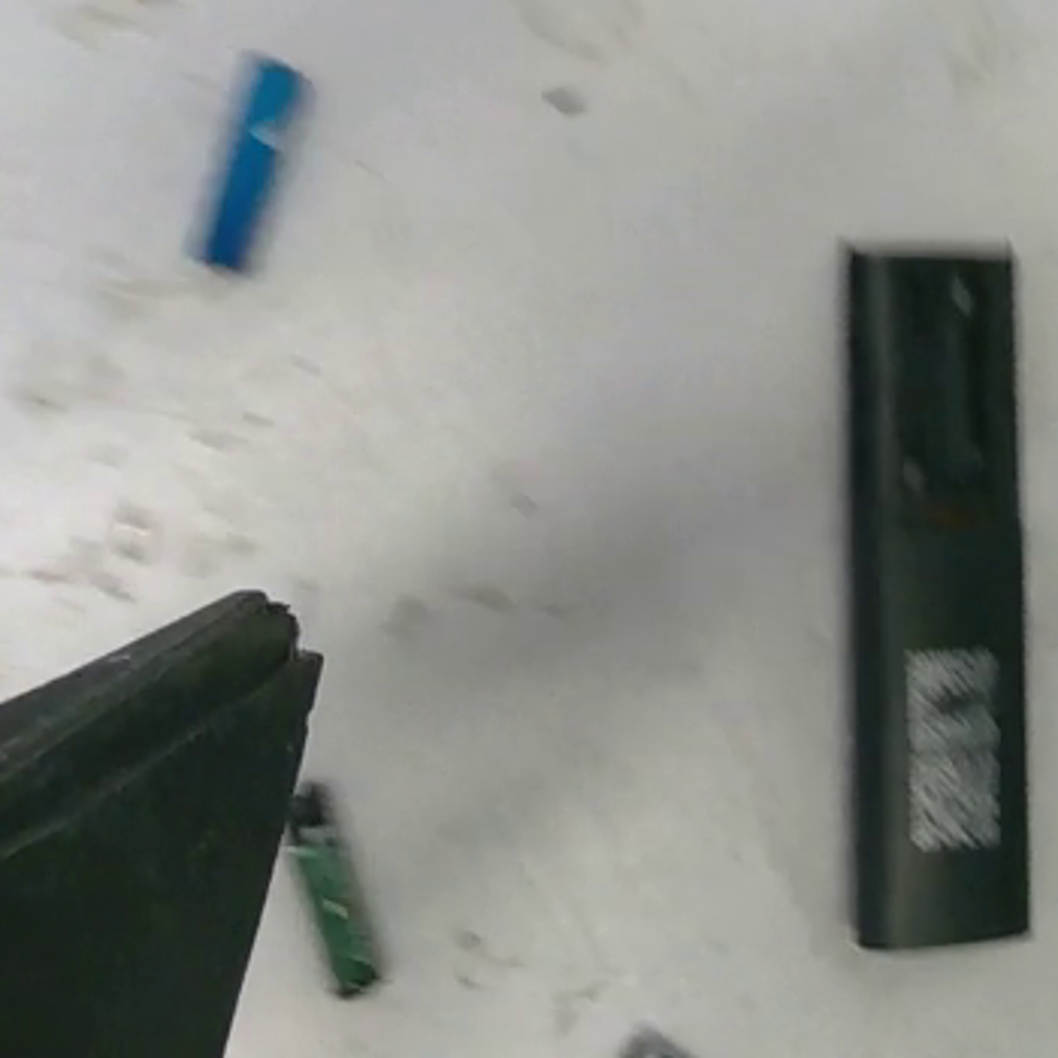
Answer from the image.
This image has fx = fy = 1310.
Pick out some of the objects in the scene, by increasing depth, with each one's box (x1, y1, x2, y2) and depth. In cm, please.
dark green stick: [284, 783, 381, 998]; 25.8 cm
blue plastic stick: [196, 54, 311, 272]; 26.4 cm
long black rectangular box: [846, 251, 1028, 949]; 27.7 cm

